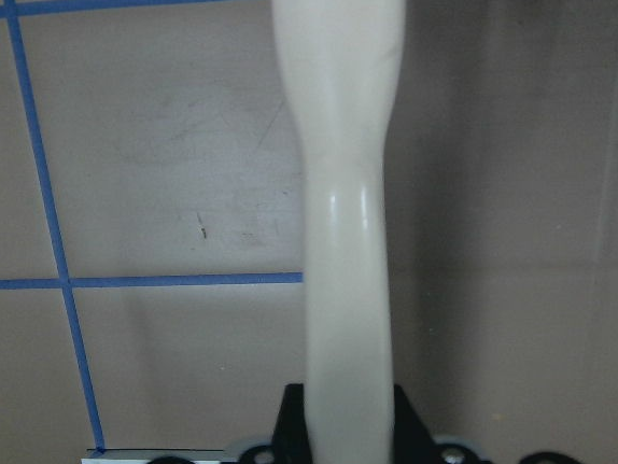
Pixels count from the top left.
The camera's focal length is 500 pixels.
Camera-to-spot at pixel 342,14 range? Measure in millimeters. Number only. 135
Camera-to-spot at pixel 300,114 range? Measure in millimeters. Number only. 143
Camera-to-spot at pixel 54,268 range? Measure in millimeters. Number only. 467
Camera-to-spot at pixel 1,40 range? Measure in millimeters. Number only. 411
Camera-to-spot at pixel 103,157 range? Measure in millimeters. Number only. 433
